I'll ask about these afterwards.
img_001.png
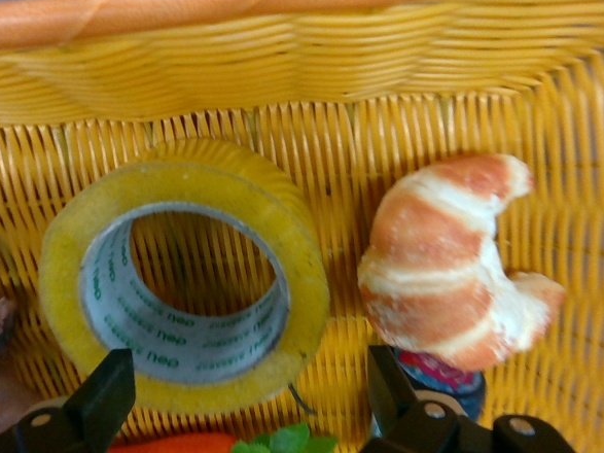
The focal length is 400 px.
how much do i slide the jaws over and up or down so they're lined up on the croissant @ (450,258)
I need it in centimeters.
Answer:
7.6 centimeters right, 4.2 centimeters up
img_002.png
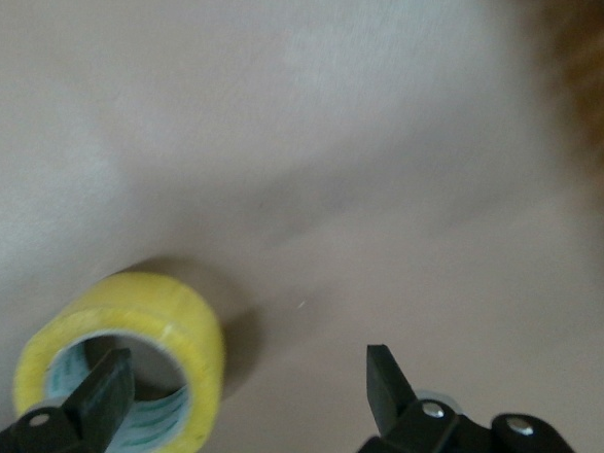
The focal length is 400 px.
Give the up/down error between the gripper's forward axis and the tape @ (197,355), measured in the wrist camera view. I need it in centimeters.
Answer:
2.4 centimeters down
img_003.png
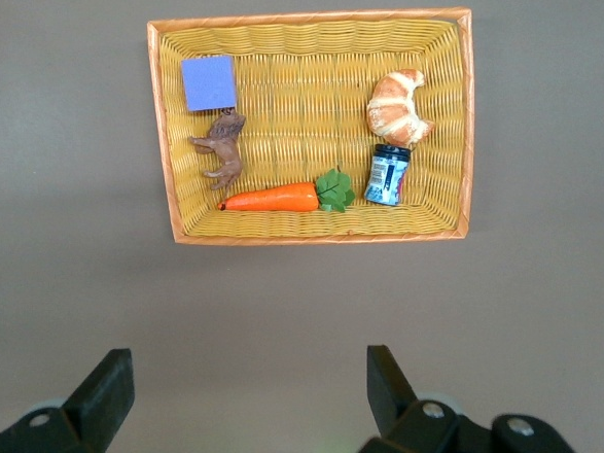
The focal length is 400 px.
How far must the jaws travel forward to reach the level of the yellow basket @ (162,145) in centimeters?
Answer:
35.4 centimeters
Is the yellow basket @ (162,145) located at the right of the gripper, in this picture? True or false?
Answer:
False
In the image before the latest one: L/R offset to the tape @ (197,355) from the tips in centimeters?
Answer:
3.2 centimeters left
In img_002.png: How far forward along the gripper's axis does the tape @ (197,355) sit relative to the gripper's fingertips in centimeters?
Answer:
4.4 centimeters
